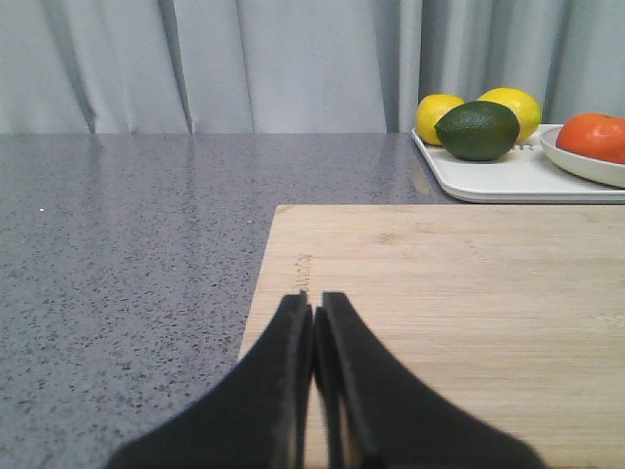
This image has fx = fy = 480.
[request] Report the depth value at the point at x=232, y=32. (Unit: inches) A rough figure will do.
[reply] about 24 inches
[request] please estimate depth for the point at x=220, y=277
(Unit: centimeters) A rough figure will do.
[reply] about 31 centimeters
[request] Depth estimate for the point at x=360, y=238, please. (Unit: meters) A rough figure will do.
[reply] about 0.32 meters
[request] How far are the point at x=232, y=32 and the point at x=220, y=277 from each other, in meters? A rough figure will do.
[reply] about 0.41 meters
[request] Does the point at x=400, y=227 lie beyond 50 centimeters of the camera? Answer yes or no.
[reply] no
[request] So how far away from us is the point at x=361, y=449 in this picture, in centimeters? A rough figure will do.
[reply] about 6 centimeters
